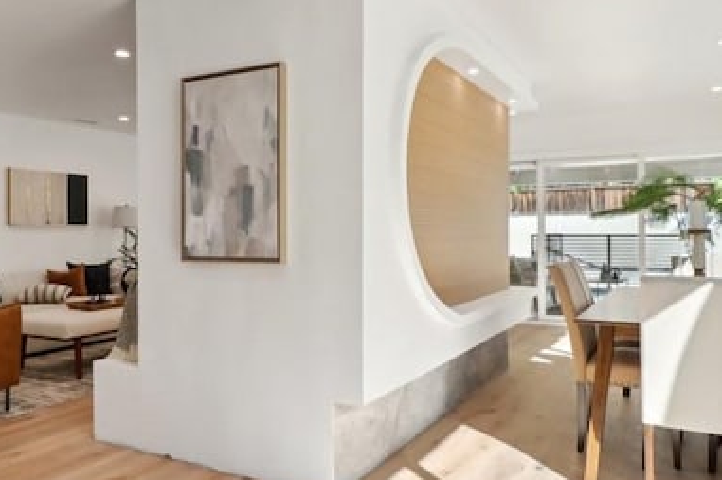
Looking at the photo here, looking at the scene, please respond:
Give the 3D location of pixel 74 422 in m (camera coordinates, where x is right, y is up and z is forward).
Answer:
(-1.80, -1.15, 3.81)

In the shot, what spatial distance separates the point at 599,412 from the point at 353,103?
1.82 metres

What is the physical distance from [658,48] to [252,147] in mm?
3316

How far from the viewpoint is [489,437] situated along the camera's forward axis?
3.51 metres

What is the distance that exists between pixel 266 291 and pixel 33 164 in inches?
203

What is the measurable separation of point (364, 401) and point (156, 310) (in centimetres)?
131

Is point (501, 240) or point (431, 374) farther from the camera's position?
point (501, 240)

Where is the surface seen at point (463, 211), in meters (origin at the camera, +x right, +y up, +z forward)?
(0.72, 0.20, 4.29)

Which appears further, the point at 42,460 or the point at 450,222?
the point at 450,222

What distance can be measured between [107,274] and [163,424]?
3.87m

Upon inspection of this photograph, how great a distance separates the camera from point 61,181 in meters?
7.04

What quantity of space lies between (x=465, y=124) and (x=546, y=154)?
3427 millimetres

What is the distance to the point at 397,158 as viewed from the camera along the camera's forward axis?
119 inches

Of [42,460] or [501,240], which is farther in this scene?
[501,240]

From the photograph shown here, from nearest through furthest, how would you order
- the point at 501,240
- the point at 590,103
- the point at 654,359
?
1. the point at 654,359
2. the point at 501,240
3. the point at 590,103

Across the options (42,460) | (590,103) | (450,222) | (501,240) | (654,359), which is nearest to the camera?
(654,359)

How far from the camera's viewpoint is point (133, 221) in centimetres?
760

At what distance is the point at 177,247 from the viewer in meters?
3.22

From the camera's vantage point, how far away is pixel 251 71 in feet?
9.60

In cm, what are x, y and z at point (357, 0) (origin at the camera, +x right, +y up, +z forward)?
(-2, 106, 268)

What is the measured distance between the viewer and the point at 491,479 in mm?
2928

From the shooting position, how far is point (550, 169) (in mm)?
7521

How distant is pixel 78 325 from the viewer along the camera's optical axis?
4.94 metres
